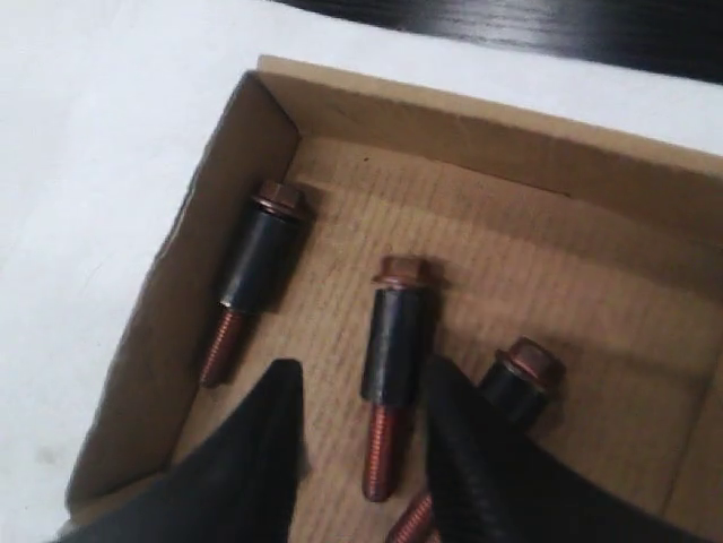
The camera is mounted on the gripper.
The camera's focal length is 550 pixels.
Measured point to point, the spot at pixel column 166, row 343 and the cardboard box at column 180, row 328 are 0.6 centimetres apart.
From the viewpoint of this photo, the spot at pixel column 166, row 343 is 17.9 centimetres away.
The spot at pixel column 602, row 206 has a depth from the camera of 16.3 centimetres.
